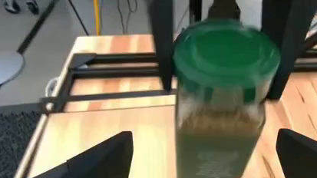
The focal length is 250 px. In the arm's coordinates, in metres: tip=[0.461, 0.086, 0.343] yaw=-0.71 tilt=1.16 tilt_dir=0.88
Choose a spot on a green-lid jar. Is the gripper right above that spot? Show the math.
Green-lid jar: at (222, 103)
Where the gripper would land: (208, 141)
Gap right in the picture ~ 0.005 m
Gap up in the picture ~ 0.005 m
Picture right, in the arm's axes = (cos(yaw), sin(yaw)) = (cos(-0.71), sin(-0.71)) = (0.758, -0.652)
Picture up, in the arm's axes = (-sin(yaw), cos(yaw)) = (0.652, 0.758)
Move = gap right * picture right + gap up * picture up = 0.005 * (0.758, -0.652) + 0.005 * (0.652, 0.758) = (0.007, 0.001) m
New position = tip + move = (0.461, 0.086) + (0.007, 0.001) = (0.468, 0.087) m
Length of the move = sqrt(0.007**2 + 0.001**2) = 0.007 m
Lined up (within 0.02 m)? 0.007 < 0.02, so yes
